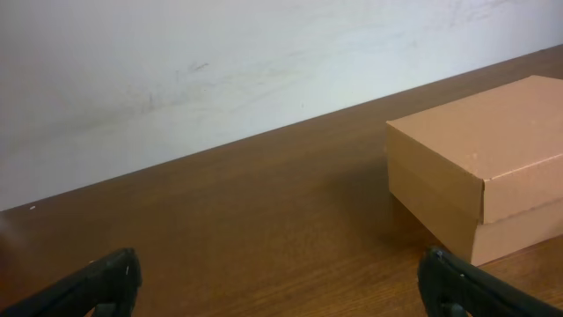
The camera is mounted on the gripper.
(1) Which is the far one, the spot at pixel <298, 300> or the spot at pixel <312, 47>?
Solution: spot at pixel <312, 47>
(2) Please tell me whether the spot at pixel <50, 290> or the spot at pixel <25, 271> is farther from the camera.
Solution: spot at pixel <25, 271>
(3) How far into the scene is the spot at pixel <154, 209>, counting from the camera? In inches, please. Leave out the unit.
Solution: 18.6
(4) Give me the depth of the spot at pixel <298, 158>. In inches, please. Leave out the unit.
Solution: 19.8
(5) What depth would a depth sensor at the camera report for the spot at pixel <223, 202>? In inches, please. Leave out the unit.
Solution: 17.5
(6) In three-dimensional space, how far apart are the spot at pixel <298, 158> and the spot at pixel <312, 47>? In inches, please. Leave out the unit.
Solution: 9.5
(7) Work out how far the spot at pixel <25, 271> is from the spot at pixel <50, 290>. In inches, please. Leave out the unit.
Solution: 19.2
